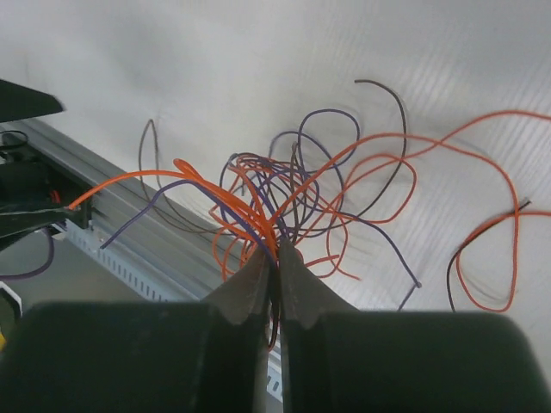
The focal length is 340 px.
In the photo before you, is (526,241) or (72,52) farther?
(72,52)

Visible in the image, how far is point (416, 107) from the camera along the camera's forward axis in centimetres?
24.1

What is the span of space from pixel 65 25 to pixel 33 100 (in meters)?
0.199

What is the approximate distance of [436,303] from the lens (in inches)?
10.97

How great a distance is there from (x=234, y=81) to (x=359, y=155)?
129mm

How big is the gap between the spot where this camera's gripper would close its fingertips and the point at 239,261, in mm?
221

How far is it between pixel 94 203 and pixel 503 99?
462mm

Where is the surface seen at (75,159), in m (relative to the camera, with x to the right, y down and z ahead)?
(-0.266, -0.058, 0.439)

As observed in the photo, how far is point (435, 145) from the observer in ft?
0.798

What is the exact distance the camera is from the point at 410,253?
0.905 feet

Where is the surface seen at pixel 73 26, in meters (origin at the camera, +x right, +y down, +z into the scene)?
(-0.226, -0.195, 0.370)

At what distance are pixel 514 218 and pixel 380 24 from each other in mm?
164

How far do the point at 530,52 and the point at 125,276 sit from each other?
487 millimetres

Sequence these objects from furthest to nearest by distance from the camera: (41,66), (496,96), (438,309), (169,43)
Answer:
(41,66) > (169,43) > (438,309) > (496,96)

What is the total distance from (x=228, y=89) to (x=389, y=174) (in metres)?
0.159

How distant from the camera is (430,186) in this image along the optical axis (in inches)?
9.96

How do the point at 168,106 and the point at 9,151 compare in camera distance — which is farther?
the point at 9,151

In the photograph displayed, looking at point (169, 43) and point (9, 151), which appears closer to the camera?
point (169, 43)

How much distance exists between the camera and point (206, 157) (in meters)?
0.339

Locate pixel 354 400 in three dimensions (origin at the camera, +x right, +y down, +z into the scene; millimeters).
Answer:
(6, 17, 29)

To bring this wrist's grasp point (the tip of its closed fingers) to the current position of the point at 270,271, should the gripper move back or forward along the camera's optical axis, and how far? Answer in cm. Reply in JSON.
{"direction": "back", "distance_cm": 3.4}

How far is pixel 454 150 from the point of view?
0.782 ft

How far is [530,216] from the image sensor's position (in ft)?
0.751

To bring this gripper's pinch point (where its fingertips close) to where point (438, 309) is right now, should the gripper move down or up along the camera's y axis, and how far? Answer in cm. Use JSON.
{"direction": "down", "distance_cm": 7.0}

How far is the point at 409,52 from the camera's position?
233mm

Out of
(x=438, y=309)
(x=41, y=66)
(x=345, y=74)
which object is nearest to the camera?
(x=345, y=74)

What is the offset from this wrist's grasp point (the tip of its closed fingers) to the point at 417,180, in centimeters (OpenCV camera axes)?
(10.7, -3.6, 10.6)
